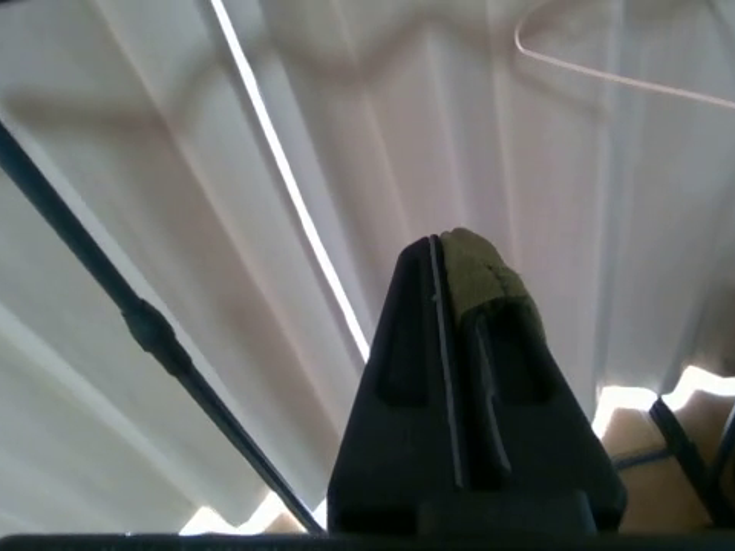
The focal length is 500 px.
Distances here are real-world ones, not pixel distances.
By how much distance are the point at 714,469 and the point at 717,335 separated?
268mm

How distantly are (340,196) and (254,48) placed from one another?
0.631 feet

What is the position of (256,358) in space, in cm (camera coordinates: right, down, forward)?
(-18.1, 13.6, 84.6)

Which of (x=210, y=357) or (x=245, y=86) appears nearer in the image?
(x=245, y=86)

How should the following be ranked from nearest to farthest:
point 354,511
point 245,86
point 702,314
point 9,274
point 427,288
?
point 354,511 → point 427,288 → point 245,86 → point 9,274 → point 702,314

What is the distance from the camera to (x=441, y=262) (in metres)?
0.113

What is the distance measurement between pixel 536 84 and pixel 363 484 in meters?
0.609

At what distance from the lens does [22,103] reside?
0.498 metres

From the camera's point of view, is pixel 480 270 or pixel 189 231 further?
pixel 189 231

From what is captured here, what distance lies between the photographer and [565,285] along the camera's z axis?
81.0 centimetres

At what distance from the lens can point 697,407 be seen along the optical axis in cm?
107.7

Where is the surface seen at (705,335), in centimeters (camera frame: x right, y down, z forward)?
(69.2, 12.4, 98.1)

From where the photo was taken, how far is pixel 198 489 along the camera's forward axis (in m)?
1.086

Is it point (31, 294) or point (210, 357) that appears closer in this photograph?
point (31, 294)

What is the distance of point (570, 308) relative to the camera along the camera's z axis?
84.4cm

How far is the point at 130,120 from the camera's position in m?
0.567

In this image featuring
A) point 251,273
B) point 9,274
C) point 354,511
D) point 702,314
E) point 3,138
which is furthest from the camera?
point 702,314

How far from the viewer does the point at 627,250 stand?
796 mm

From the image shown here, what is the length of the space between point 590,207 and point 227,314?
0.550 metres

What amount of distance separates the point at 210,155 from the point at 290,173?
97 mm

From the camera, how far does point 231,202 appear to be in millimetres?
652

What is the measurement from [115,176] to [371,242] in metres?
0.313

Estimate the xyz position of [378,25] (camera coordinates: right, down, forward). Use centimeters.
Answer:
(1.2, -25.8, 51.7)
